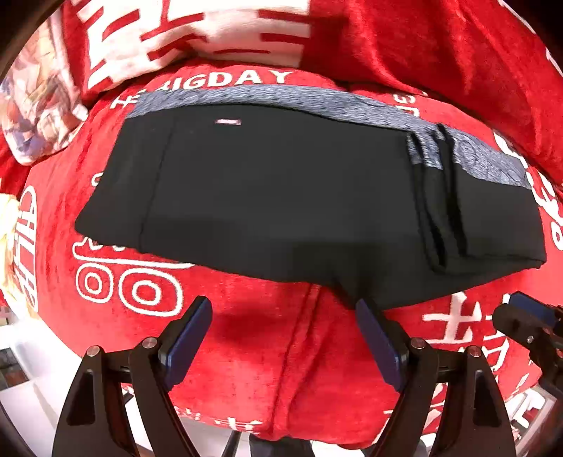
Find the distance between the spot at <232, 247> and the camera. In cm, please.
About 16.5 cm
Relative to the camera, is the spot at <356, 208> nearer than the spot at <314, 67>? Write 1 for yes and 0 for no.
1
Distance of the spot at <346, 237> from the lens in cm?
About 16.9 cm
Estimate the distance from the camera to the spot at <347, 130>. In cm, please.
About 19.1 cm
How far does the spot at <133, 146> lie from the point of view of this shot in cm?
About 17.5 cm
